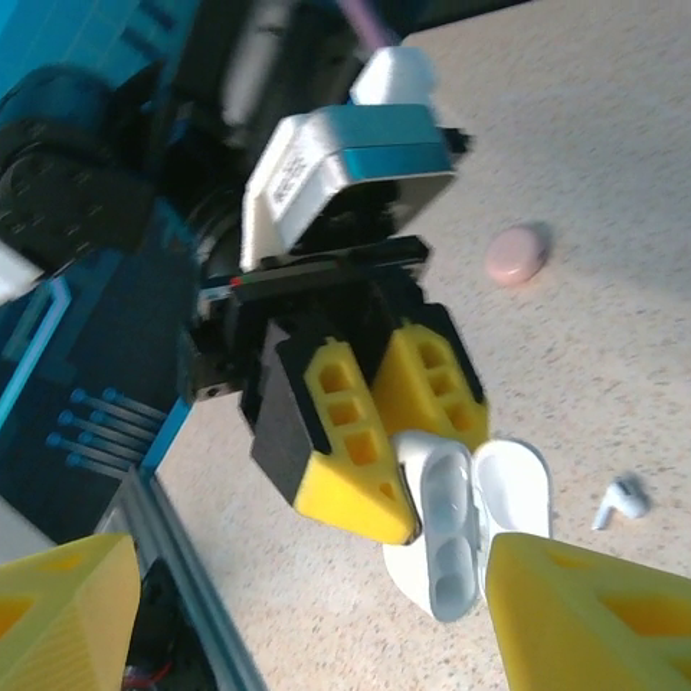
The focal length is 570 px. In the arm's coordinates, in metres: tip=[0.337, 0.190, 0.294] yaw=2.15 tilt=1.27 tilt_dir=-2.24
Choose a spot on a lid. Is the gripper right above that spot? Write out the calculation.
Lid: at (475, 497)
Where the gripper would land: right of the image
Offset right in the image ~ -0.015 m
Offset up in the image ~ 0.042 m
Image right, in the arm's axes = (cos(yaw), sin(yaw)) = (cos(2.15), sin(2.15)) = (-0.547, 0.837)
Image up, in the arm's axes = (-sin(yaw), cos(yaw)) = (-0.837, -0.547)
Move = offset right * image right + offset up * image up = -0.015 * (-0.547, 0.837) + 0.042 * (-0.837, -0.547) = (-0.027, -0.036) m
Goal = tip + move = (0.337, 0.190) + (-0.027, -0.036) = (0.310, 0.154) m
Distance to move = sqrt((-0.027)**2 + (-0.036)**2) = 0.045 m
Lined up (within 0.02 m)? 0.045 >= 0.02, so no
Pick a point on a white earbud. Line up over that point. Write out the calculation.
White earbud: at (625, 497)
Where the gripper would land: right of the image
Offset right in the image ~ -0.023 m
Offset up in the image ~ 0.101 m
Image right, in the arm's axes = (cos(yaw), sin(yaw)) = (cos(2.15), sin(2.15)) = (-0.547, 0.837)
Image up, in the arm's axes = (-sin(yaw), cos(yaw)) = (-0.837, -0.547)
Move = offset right * image right + offset up * image up = -0.023 * (-0.547, 0.837) + 0.101 * (-0.837, -0.547) = (-0.072, -0.074) m
Goal = tip + move = (0.337, 0.190) + (-0.072, -0.074) = (0.265, 0.116) m
Distance to move = sqrt((-0.072)**2 + (-0.074)**2) = 0.103 m
Already lined up (within 0.02 m)? 0.103 >= 0.02, so no
